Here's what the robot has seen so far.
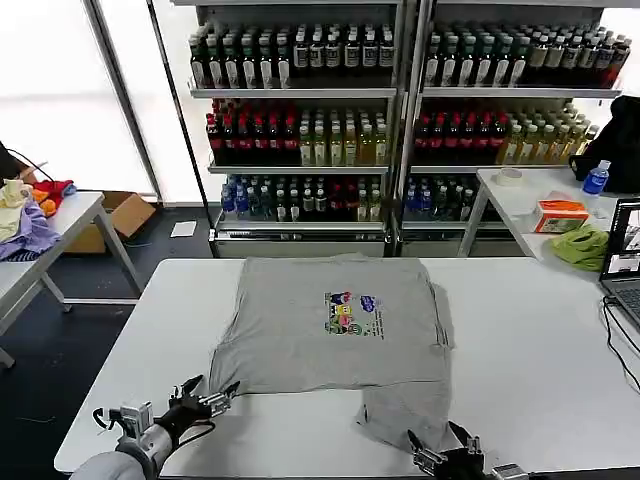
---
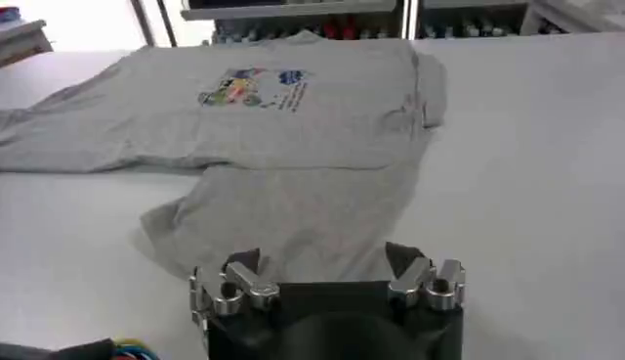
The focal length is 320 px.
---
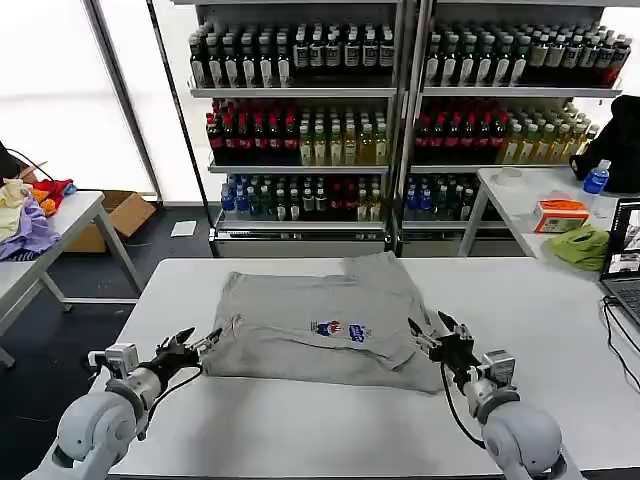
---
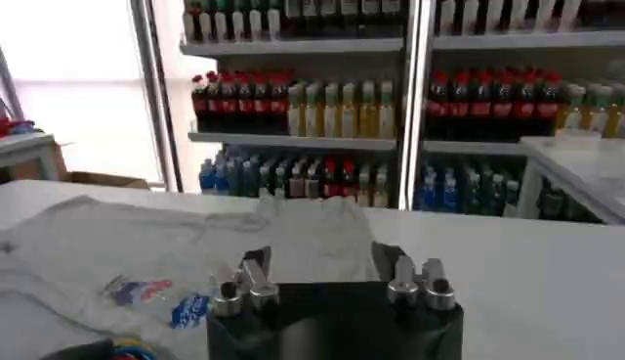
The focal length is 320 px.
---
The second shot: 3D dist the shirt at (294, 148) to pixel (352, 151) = 6.1 cm
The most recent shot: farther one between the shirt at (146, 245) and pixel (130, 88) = pixel (130, 88)
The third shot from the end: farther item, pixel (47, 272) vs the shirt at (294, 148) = the shirt at (294, 148)
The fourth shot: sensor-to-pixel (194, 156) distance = 218.2 cm
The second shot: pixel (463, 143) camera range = 32.5 cm
